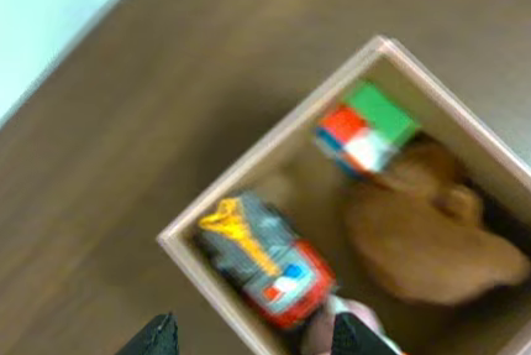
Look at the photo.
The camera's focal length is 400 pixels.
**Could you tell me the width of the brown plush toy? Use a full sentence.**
Measured across, the brown plush toy comes to 8.5 cm.

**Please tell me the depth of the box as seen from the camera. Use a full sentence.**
From the lens, the box is about 26.5 cm away.

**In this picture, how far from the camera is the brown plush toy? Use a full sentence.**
Relative to the camera, the brown plush toy sits at a depth of 25.3 cm.

